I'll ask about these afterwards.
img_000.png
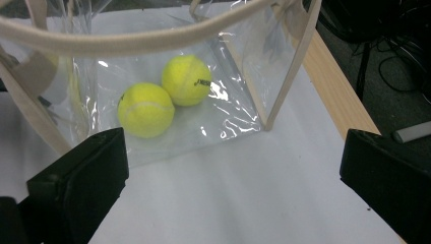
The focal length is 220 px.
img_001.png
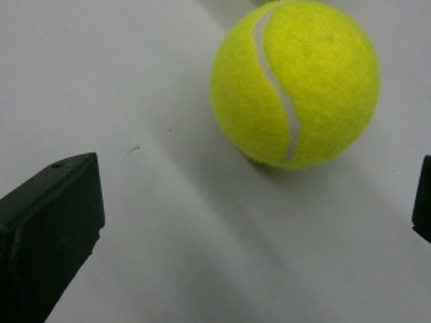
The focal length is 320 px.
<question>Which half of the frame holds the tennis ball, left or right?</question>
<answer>right</answer>
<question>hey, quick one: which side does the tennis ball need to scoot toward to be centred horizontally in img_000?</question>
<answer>right</answer>
